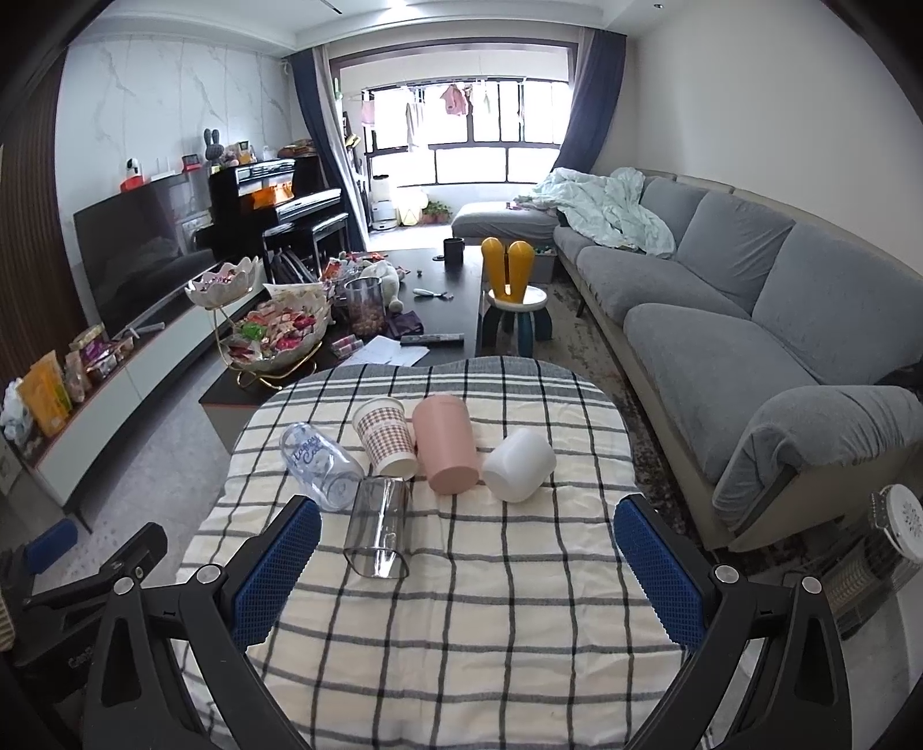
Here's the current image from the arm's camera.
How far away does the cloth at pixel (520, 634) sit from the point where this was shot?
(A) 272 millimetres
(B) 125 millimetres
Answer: (A) 272 millimetres
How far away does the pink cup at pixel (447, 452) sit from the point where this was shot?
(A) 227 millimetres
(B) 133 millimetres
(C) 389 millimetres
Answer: (C) 389 millimetres
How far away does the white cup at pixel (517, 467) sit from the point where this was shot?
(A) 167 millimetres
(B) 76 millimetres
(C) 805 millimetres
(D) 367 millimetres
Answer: (D) 367 millimetres
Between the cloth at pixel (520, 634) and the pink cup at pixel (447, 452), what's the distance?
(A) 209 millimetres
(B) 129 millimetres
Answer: (A) 209 millimetres
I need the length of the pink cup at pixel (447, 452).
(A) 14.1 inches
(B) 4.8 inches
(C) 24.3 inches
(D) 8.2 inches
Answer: (B) 4.8 inches
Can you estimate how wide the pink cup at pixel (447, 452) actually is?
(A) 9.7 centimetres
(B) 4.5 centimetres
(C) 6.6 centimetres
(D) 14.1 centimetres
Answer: (C) 6.6 centimetres
